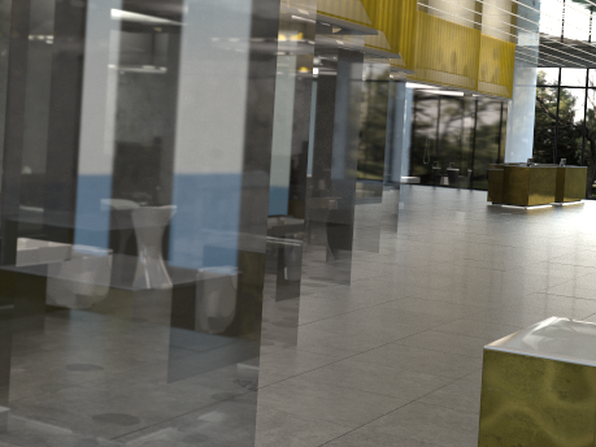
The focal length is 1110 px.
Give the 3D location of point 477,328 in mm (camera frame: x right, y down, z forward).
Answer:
(2186, 1278, 14309)

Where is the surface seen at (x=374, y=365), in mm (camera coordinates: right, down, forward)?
(738, 1421, 11514)

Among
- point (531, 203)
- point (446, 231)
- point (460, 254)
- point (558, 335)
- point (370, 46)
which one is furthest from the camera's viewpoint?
point (531, 203)

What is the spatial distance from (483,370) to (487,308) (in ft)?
31.2

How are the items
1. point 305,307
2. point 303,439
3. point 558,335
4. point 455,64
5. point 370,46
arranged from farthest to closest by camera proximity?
point 455,64 → point 370,46 → point 305,307 → point 303,439 → point 558,335

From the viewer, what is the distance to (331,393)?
10.2 meters

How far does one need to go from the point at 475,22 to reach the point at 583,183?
16761mm

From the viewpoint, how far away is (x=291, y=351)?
1188cm

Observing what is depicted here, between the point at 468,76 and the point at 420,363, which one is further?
the point at 468,76

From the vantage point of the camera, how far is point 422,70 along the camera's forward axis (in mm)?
32040

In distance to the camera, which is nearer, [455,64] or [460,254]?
[460,254]

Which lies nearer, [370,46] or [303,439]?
[303,439]

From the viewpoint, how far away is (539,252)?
24.8m

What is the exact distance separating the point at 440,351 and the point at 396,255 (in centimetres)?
961

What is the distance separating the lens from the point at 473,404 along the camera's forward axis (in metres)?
10.2

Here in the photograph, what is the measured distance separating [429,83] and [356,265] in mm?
13659

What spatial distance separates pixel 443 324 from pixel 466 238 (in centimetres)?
1290

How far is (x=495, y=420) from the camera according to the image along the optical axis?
6.64 meters

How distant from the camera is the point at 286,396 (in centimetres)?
988

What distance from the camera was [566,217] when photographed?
37.6 metres

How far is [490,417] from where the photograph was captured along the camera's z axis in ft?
21.8

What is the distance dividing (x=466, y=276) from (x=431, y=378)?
8653 mm

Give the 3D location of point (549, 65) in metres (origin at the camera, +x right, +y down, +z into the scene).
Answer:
(11.21, -7.15, 50.95)
